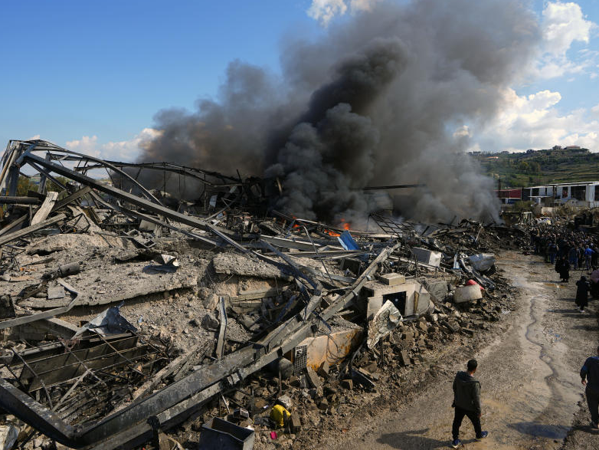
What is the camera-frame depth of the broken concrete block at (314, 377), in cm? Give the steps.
Edge pixels: (306, 367), (319, 388)
Physical span across the view ≈ 38.2 cm
Span in the image = √((319 − 306)² + (388 − 367)²) = 25 px
Focal length ≈ 360 px
Distance = focal length × physical span / span in the image = 360 × 38.2 / 25 = 550.1 cm
